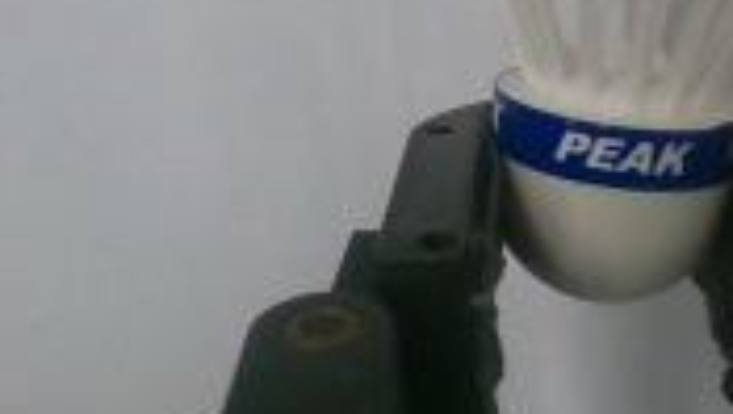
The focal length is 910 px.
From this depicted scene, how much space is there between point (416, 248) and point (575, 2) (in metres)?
0.023

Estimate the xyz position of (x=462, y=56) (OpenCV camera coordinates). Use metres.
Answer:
(0.017, -0.027, 0.160)

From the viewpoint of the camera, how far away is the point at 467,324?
2.81 inches

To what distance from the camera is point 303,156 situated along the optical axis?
16.7 centimetres

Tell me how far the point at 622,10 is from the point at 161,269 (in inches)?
4.89

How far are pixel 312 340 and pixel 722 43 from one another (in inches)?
1.51

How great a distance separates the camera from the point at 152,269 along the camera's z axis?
173 mm

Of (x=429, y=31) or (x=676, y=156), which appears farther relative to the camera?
(x=429, y=31)

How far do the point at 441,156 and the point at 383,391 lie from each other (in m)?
0.028

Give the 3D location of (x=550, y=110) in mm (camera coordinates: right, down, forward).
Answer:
(15, -8, 70)

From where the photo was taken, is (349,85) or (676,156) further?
(349,85)

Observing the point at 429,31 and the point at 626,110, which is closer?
the point at 626,110

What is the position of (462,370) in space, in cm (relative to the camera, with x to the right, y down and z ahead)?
(0.8, 1.3, 7.3)

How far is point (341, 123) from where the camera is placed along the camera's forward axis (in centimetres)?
16.5

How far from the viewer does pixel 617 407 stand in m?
0.160

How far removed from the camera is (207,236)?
17.1 centimetres

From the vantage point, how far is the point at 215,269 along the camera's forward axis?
171 mm

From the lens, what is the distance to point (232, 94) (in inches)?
6.61

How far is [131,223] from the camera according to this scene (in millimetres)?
173

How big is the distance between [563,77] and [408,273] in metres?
0.019
